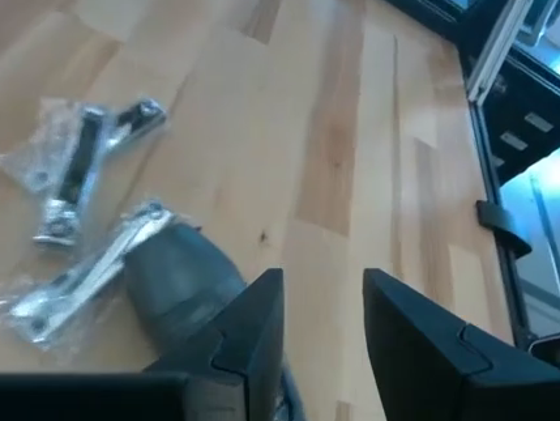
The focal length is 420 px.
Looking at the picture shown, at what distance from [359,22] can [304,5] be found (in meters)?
0.07

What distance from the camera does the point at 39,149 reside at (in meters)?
0.21

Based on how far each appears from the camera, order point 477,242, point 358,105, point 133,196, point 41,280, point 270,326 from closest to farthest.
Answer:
1. point 270,326
2. point 41,280
3. point 133,196
4. point 477,242
5. point 358,105

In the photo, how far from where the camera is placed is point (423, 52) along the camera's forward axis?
479 mm

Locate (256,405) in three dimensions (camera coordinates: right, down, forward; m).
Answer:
(-0.004, 0.030, 0.066)

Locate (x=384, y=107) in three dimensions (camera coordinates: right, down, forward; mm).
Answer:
(94, -92, 377)

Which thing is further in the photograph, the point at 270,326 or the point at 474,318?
the point at 474,318

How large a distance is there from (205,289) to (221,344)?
4.01 inches

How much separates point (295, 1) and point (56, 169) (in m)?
0.30

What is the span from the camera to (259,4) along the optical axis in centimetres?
37.3

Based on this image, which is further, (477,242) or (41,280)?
(477,242)

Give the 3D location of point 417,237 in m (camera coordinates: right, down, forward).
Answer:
(0.099, 0.019, 0.304)

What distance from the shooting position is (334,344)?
0.747ft

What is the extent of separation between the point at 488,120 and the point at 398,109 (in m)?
0.28

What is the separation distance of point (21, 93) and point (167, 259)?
133mm

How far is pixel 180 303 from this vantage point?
0.524 ft

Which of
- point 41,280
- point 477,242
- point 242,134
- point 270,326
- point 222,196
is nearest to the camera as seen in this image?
point 270,326

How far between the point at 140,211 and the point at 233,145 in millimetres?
82

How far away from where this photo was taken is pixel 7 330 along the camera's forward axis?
0.17m

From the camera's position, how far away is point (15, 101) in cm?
21.8

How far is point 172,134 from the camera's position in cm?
25.3

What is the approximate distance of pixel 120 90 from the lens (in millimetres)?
253

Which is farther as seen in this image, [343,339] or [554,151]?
[554,151]
